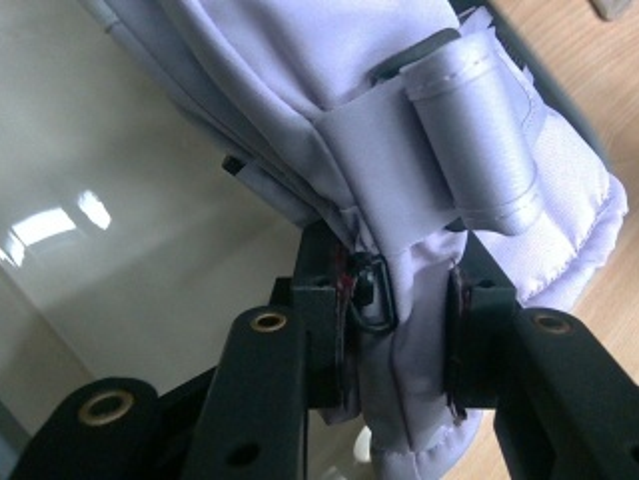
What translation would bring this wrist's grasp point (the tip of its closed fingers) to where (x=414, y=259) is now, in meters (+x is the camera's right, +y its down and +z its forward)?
(0.003, -0.004, -0.028)

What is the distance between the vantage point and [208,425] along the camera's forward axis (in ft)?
0.173

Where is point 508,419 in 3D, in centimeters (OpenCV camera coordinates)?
(3.3, 3.1, 7.3)

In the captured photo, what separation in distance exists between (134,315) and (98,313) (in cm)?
1.2

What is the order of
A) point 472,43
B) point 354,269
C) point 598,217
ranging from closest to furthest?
1. point 472,43
2. point 354,269
3. point 598,217

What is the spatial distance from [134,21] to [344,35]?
0.135 feet

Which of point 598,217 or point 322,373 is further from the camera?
point 598,217

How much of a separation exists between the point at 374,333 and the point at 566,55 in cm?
31.8

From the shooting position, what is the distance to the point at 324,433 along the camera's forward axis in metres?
0.179

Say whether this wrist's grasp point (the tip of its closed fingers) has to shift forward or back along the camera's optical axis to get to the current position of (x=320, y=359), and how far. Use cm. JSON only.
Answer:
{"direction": "back", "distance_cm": 3.3}

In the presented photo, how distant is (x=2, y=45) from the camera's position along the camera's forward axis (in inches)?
7.23

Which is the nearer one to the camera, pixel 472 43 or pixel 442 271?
pixel 472 43

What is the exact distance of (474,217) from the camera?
72 millimetres

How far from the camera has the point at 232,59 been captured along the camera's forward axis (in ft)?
0.251

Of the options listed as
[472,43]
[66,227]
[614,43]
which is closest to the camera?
[472,43]

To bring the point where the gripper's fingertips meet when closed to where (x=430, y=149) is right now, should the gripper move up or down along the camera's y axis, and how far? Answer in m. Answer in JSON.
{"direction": "up", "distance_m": 0.023}

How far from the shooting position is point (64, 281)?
0.167m

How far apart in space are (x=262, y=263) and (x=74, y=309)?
0.073 meters

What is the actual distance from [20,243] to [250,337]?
139 millimetres

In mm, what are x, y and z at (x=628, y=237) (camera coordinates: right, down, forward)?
(204, -2, 274)

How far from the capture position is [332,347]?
7.9cm

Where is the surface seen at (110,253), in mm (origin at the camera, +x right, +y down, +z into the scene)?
(-82, 5, 175)

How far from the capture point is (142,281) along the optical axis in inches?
6.91

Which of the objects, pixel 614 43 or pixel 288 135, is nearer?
pixel 288 135

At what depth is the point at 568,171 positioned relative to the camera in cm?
13.3

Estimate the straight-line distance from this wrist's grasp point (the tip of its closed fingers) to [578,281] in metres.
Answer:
0.059

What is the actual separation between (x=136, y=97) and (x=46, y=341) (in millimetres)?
107
